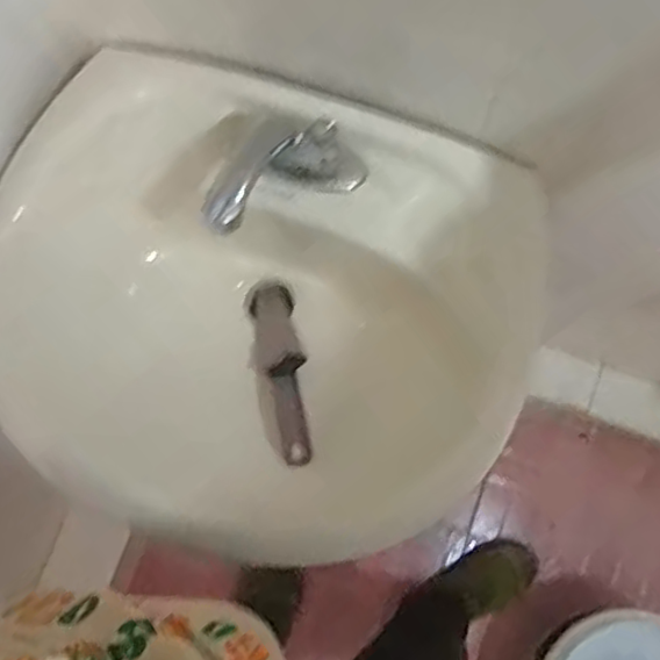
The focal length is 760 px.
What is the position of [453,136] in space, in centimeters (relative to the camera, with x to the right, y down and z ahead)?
(10.4, -16.3, 62.7)

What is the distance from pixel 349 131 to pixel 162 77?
0.569 feet

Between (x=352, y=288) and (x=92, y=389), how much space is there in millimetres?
258

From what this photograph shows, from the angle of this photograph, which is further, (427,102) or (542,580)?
(542,580)

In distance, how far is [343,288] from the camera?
73.6cm

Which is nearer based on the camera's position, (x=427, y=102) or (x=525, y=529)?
(x=427, y=102)

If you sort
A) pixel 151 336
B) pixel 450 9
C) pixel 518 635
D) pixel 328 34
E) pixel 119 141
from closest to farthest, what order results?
pixel 450 9, pixel 328 34, pixel 119 141, pixel 151 336, pixel 518 635

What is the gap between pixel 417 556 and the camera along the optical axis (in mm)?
1346

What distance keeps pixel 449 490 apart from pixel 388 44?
0.36 metres

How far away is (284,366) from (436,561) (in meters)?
0.77

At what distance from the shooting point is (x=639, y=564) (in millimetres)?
1309

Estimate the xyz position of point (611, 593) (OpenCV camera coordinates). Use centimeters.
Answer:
(47.4, 44.2, 128.0)

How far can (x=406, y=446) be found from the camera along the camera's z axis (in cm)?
63.0

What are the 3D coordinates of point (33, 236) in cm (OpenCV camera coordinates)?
(-26.2, -8.3, 67.6)

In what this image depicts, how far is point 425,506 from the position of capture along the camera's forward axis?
0.62 metres

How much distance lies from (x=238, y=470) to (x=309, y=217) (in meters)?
0.23

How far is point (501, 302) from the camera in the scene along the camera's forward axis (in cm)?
63.1

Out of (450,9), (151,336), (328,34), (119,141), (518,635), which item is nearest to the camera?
(450,9)

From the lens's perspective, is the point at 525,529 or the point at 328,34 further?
the point at 525,529

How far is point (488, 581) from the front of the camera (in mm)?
1268

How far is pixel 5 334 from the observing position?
67.8 centimetres

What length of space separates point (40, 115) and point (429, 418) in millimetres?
426

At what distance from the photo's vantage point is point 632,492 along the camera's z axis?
1.29 meters
